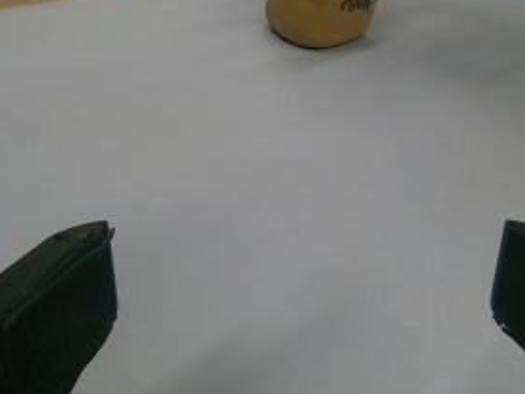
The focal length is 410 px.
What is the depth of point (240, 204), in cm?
18.9
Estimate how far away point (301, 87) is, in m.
0.267
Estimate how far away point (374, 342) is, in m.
0.146
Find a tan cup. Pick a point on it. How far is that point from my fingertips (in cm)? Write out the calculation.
Where the fingertips would meet: pixel (296, 240), depth ~ 11.4 cm
Tan cup: pixel (318, 16), depth ~ 28.7 cm
Forward = object depth - fingertip depth = 28.7 - 11.4 = 17.3 cm
Right of the fingertips ~ 3.0 cm
Down from the fingertips ~ -14.6 cm
Distance = sqrt(forward**2 + right**2 + down**2) = sqrt(17.3**2 + 3.0**2 + (-14.6)**2) = 22.8 cm
